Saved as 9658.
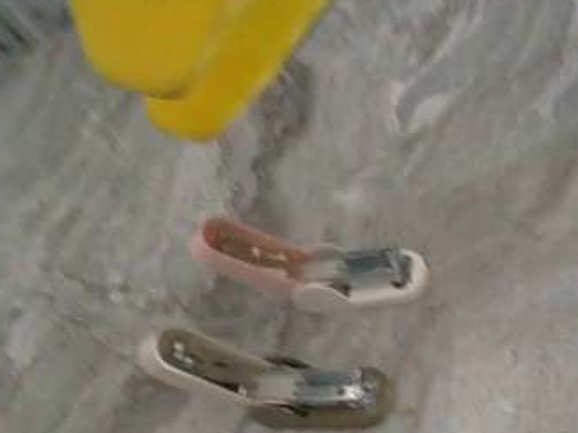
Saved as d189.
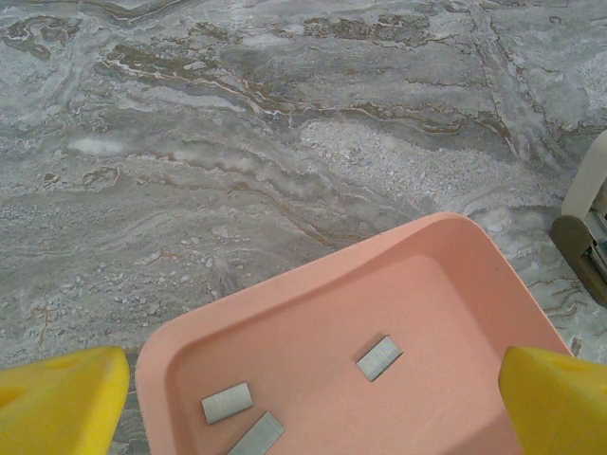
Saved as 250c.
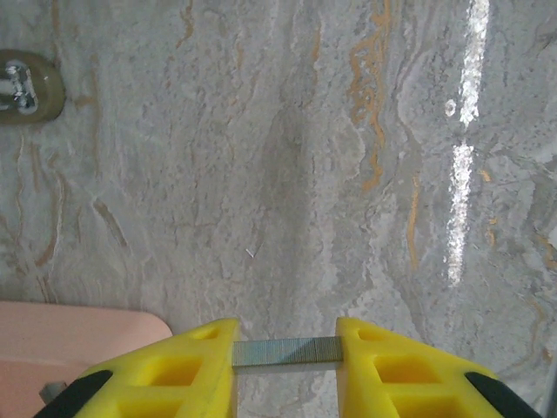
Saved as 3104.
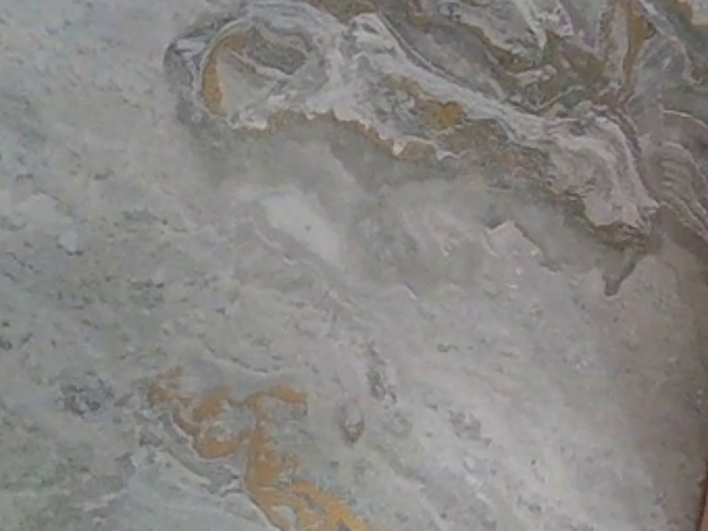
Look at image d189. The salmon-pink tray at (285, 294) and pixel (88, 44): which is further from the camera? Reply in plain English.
Comparing pixel (88, 44) and the salmon-pink tray at (285, 294), the more distant object is pixel (88, 44).

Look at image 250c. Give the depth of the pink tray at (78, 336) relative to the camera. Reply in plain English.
The range from the camera to the pink tray at (78, 336) is 14.2 cm.

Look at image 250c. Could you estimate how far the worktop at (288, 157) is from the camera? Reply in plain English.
The range from the camera to the worktop at (288, 157) is 13.4 cm.

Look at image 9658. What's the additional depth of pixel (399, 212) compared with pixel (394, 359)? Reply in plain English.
Along the optical axis, pixel (399, 212) lies beyond pixel (394, 359) by 5.4 cm.

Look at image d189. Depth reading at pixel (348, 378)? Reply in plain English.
The camera sees pixel (348, 378) at a depth of 19.6 cm.

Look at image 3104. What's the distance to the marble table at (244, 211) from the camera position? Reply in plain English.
The marble table at (244, 211) lies at roughly 14.8 cm from the camera.

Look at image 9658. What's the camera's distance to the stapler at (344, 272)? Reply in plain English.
The camera's distance to the stapler at (344, 272) comes out to 34.2 cm.

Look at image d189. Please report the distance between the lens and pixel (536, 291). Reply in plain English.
The range from the camera to pixel (536, 291) is 23.4 cm.

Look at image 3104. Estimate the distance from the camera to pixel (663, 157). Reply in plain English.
Relative to the camera, pixel (663, 157) sits at a depth of 17.7 cm.

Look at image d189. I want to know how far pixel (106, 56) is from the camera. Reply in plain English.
The z-distance from the camera to pixel (106, 56) is 27.8 cm.

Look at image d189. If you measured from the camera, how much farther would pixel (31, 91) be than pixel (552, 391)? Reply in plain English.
From the viewpoint, pixel (31, 91) is farther than pixel (552, 391) by approximately 18.2 cm.

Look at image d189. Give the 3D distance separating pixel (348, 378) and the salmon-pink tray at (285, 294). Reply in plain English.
In the real scene, pixel (348, 378) and the salmon-pink tray at (285, 294) are separated by 5.6 cm, point to point.

